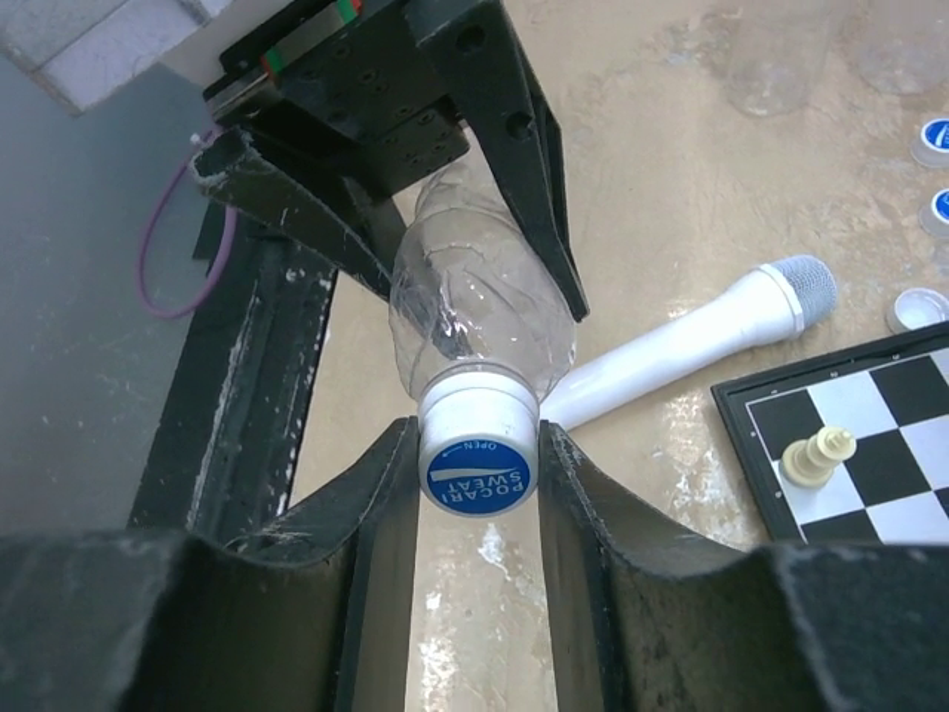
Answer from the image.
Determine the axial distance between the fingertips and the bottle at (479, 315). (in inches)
1.3 inches forward.
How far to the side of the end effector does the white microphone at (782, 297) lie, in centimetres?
Around 16.9 centimetres to the right.
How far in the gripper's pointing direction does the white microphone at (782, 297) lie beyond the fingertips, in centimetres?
15.9 centimetres.
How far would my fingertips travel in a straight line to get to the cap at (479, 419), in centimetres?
1.7 centimetres in a straight line.
